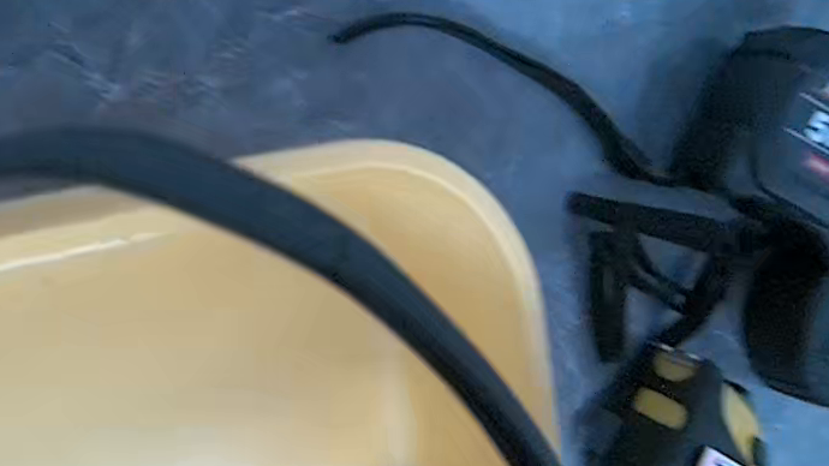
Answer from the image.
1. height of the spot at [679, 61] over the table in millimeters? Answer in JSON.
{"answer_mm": 0}
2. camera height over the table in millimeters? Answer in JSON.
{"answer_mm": 226}
